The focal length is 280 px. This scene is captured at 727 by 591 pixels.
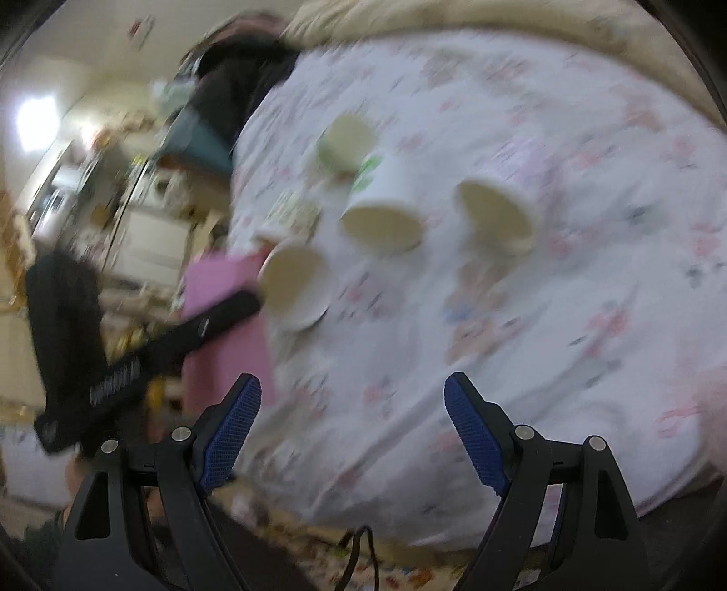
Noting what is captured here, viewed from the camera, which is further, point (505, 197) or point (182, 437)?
point (505, 197)

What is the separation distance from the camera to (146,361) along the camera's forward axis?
0.316ft

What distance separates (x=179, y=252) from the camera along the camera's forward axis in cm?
235.5

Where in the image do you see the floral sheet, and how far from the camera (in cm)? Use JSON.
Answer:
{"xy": [545, 318], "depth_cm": 15.7}

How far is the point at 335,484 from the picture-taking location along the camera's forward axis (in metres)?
0.215

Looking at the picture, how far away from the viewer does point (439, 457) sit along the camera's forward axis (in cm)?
17.1

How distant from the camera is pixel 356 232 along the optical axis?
24.4 cm

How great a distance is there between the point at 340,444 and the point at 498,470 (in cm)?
19.7

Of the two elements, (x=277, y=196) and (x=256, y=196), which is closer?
(x=277, y=196)

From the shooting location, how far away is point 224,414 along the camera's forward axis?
0.279 feet

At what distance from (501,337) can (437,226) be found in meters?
0.114

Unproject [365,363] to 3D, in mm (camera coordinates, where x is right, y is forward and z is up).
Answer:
(13, 250, -55)

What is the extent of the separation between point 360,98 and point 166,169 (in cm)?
47.6

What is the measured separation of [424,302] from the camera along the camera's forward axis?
22.7cm

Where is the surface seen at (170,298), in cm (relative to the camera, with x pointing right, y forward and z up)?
(-165.5, 216.9, 4.1)

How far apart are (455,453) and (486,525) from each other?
0.069 metres

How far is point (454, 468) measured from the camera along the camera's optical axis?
162mm

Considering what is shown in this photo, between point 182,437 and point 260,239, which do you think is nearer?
point 182,437
